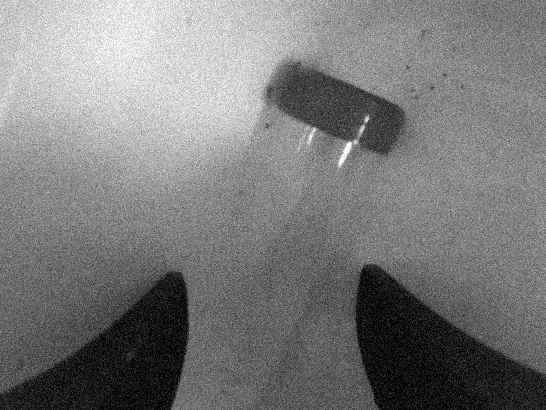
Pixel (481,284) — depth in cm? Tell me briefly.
Looking through the camera, pixel (481,284) is about 11.3 centimeters away.
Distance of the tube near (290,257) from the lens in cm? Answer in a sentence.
The camera sees the tube near (290,257) at a depth of 13.1 centimeters.
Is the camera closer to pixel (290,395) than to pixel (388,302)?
no
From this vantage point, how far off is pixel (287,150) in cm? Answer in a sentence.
From the viewpoint of this photo, pixel (287,150) is 12.7 centimeters away.
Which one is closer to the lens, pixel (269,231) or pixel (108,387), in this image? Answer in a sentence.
In this photo, of pixel (269,231) and pixel (108,387), the one closer to the camera is pixel (108,387).
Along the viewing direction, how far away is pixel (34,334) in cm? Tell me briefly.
Pixel (34,334) appears at a camera distance of 9.1 centimeters.
